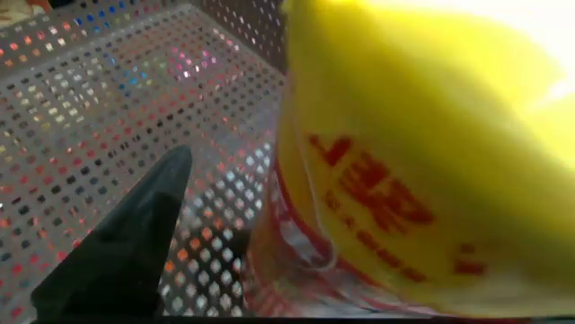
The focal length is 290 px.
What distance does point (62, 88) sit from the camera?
24.7 cm

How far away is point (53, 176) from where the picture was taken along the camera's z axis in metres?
0.217

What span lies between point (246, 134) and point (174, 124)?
62 mm

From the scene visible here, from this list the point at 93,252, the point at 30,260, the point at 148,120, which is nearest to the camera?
the point at 93,252

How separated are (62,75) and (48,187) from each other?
104 mm

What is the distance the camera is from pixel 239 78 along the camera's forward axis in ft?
0.957

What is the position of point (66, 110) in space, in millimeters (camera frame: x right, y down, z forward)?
(-177, -42, 239)

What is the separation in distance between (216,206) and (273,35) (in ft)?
0.530

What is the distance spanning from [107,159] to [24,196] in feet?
0.186

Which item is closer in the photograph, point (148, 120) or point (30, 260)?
point (30, 260)

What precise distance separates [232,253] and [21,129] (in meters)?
0.191

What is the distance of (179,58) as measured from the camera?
29.2 centimetres

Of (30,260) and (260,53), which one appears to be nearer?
(30,260)

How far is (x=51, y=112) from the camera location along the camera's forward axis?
237 millimetres

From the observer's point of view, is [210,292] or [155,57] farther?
[155,57]

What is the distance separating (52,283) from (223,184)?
0.172 metres

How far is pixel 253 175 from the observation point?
0.244m

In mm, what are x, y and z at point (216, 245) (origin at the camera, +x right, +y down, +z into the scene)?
(-48, 61, 212)

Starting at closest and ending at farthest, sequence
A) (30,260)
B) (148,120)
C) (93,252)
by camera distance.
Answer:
(93,252) → (30,260) → (148,120)

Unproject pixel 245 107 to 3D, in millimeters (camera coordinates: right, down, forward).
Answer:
(-36, -51, 276)

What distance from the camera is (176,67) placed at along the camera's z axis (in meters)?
0.286

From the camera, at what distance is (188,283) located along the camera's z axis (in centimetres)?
19.8

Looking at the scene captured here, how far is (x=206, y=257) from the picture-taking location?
20.7cm
